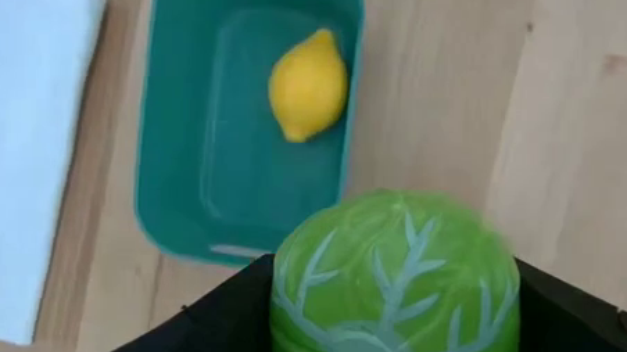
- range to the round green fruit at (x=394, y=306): 7.2 cm
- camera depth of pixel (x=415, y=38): 26.6 cm
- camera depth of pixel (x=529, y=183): 25.8 cm
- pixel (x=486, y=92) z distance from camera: 26.1 cm
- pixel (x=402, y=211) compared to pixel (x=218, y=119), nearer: pixel (x=402, y=211)
